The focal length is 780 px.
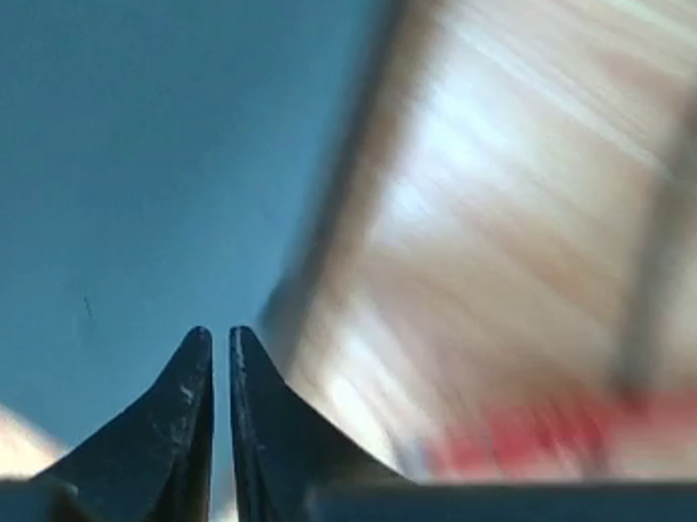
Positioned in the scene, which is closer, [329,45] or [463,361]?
[329,45]

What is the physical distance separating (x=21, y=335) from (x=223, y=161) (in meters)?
0.08

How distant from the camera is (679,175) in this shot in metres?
0.15

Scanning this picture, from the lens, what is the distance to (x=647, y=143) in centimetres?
15.1

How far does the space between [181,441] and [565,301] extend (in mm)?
97

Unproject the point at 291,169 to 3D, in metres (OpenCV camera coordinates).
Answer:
(-0.010, -0.016, 0.138)

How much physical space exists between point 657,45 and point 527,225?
0.04m

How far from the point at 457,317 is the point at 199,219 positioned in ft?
0.20

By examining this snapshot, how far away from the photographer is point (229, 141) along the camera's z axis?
0.14m

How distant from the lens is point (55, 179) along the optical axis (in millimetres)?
164

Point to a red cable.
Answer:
(553,433)

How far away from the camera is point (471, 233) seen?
6.55 inches

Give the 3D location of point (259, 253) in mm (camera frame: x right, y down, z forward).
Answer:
(-17, -2, 144)

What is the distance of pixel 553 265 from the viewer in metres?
0.16

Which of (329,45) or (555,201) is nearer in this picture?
(329,45)

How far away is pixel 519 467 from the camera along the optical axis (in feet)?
0.56

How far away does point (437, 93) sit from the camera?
16.3 cm

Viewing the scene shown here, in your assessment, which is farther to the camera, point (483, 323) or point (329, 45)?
point (483, 323)
